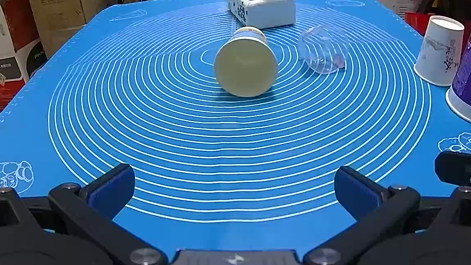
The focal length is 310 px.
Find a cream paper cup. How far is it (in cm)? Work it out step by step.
Position in the image: (246, 62)
Endpoints: (225, 90), (267, 43)
Span in the image = sqrt((267 - 225)^2 + (90 - 43)^2) = 63 px
Physical span ≈ 7.0 cm
Depth = focal length * physical span / span in the image = 310 * 7.0 / 63 = 34.4 cm
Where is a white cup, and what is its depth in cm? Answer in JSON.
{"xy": [436, 64], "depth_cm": 33.2}
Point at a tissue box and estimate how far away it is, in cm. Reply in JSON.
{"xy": [255, 11], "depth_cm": 48.9}
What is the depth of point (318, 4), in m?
0.62
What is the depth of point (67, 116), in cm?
33.4
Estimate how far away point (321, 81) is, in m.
0.36
